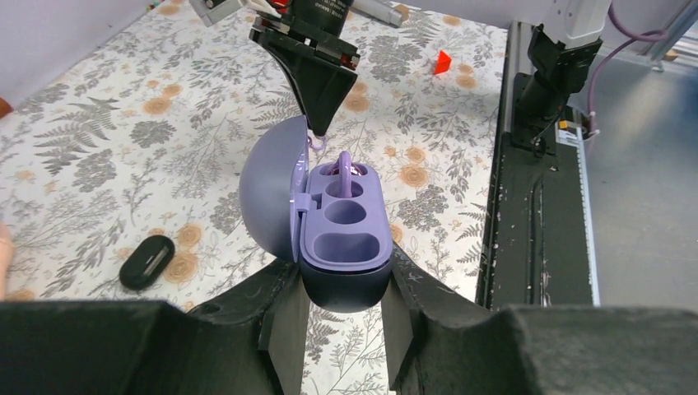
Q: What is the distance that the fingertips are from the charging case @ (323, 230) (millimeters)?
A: 47 millimeters
